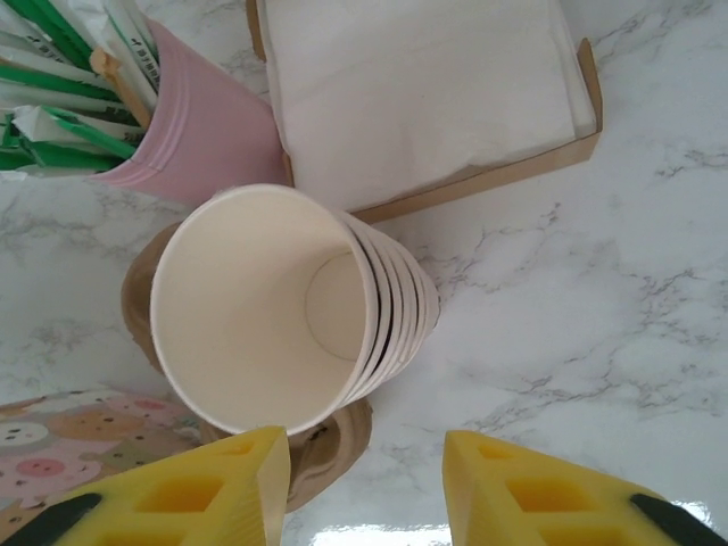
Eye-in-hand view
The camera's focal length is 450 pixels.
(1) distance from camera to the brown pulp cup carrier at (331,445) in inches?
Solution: 11.7
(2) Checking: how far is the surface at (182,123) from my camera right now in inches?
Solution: 10.2
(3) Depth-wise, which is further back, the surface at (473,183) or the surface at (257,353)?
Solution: surface at (473,183)
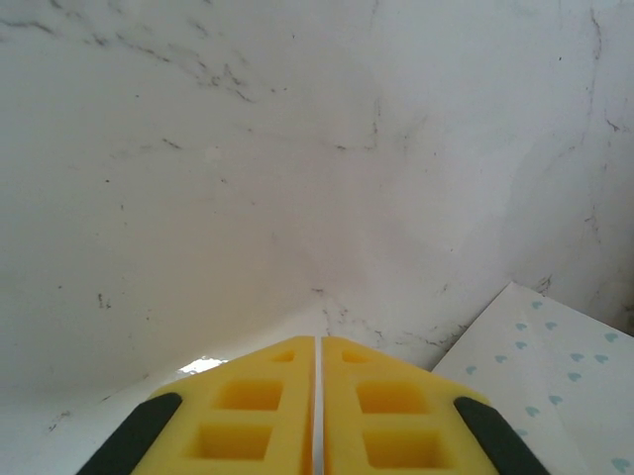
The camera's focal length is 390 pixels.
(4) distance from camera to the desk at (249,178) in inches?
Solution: 3.3
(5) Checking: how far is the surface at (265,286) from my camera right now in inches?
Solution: 3.8
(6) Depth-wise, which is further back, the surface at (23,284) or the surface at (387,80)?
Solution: surface at (387,80)
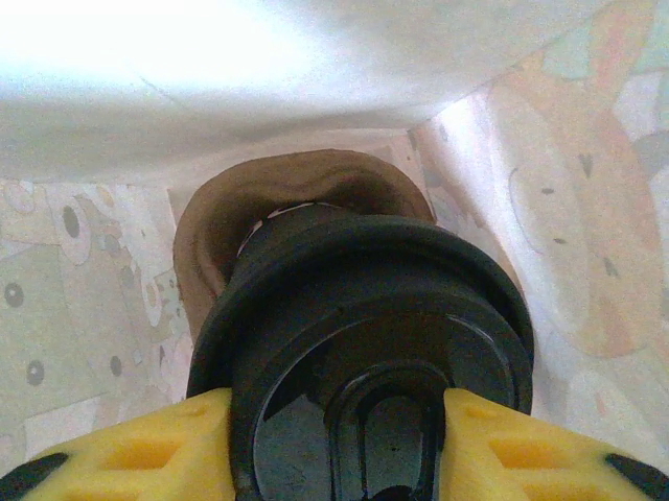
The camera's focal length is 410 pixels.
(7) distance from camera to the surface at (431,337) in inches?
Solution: 3.2
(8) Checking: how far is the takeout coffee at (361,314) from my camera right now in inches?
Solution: 3.0
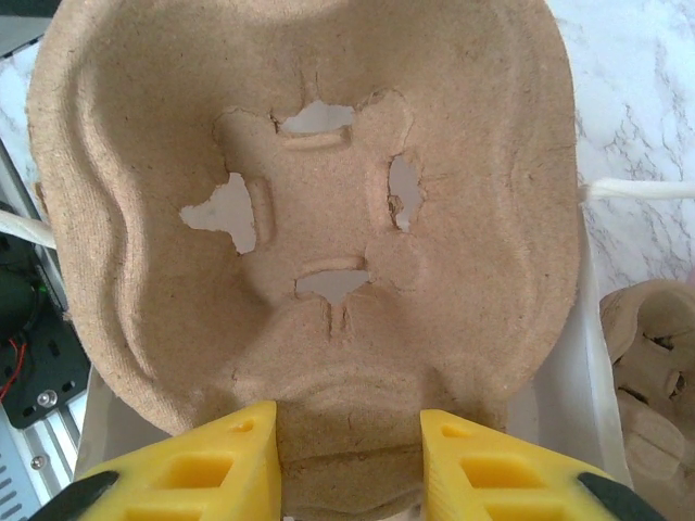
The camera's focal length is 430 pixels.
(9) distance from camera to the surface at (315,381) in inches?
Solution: 3.6
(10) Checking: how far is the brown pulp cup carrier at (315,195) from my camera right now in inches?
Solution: 4.8
